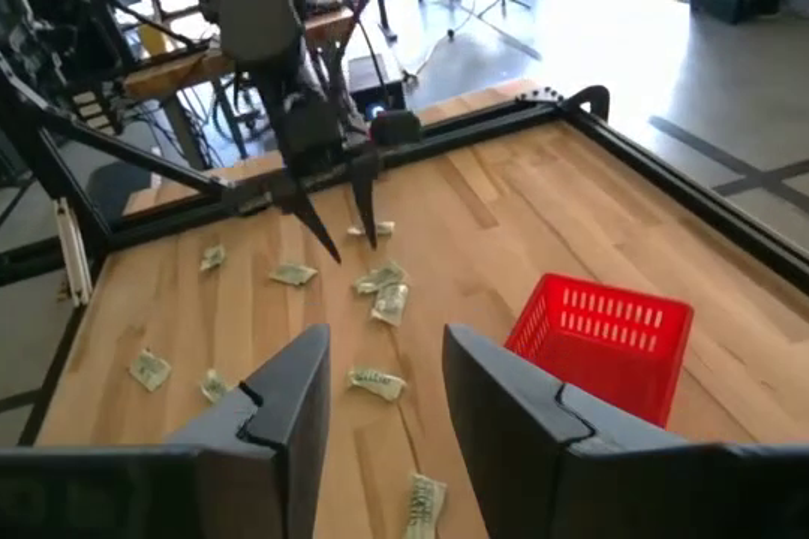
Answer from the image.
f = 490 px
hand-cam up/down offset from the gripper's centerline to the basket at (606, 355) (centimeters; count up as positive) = -15.9
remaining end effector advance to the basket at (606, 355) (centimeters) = 26.3
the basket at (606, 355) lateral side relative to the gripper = right
